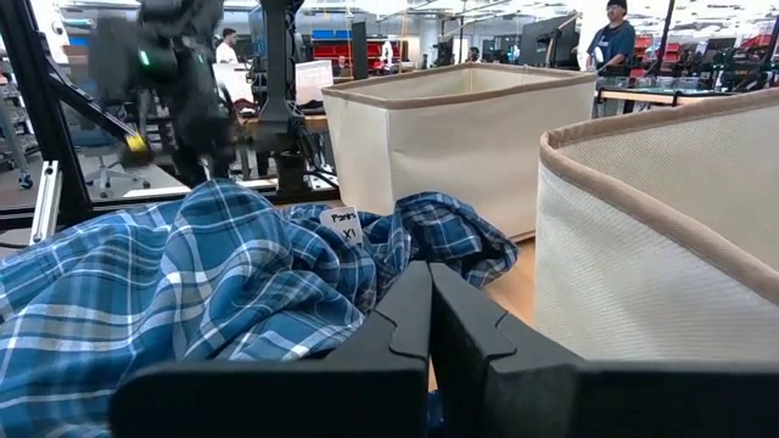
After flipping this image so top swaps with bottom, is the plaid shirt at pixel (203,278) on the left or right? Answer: left
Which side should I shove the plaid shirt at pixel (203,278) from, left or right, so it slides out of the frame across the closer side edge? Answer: right
